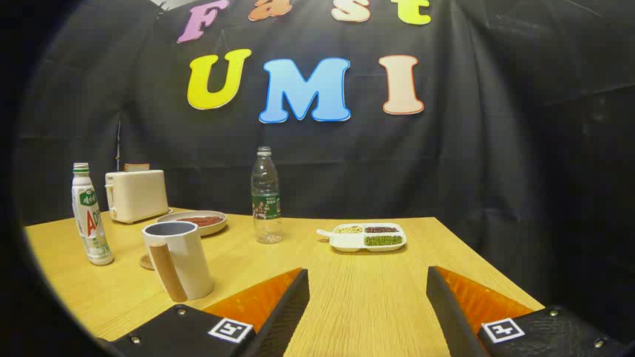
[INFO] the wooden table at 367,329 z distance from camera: 196 millimeters.
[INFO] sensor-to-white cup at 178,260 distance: 245 millimeters.
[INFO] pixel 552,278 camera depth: 410 millimeters.
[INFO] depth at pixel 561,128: 440 millimeters.
